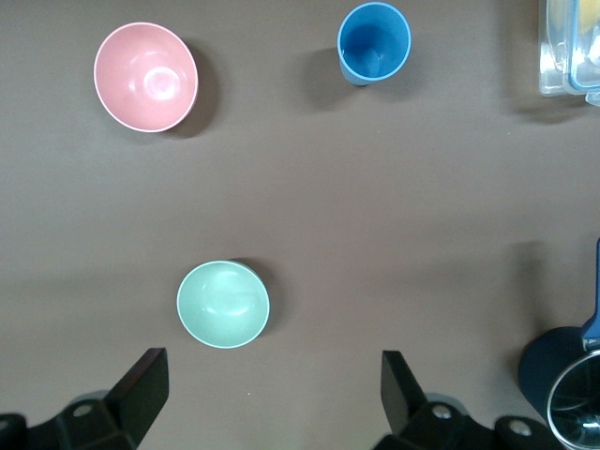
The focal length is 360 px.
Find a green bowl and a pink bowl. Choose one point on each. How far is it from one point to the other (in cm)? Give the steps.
Green bowl: pixel (223, 307), depth ≈ 57.9 cm
Pink bowl: pixel (144, 67), depth ≈ 51.2 cm
Offset in the image plane ≈ 36.7 cm
Depth offset = 57.9 - 51.2 = 6.7 cm
Total distance = sqrt(offset in the image plane^2 + depth offset^2) = sqrt(36.7^2 + 6.7^2) = 37.3 cm
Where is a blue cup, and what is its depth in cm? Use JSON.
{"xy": [373, 37], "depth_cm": 47.6}
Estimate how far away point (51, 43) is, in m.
0.52
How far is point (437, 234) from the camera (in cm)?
55.9
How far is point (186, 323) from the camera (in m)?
0.54
